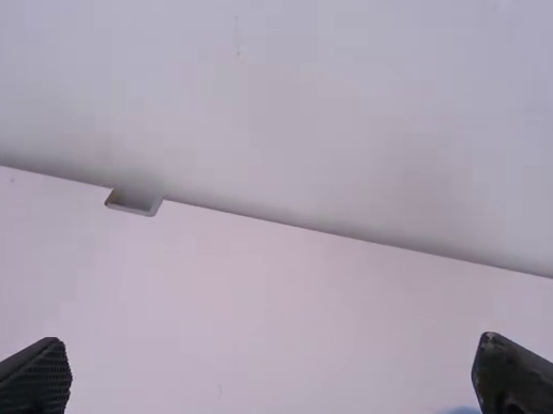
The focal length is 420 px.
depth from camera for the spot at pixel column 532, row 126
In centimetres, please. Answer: 38.8 cm
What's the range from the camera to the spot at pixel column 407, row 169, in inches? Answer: 17.6 in
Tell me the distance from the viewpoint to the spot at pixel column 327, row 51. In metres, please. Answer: 0.374 m
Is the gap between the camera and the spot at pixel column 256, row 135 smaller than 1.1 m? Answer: yes
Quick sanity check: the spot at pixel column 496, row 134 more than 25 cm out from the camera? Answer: yes
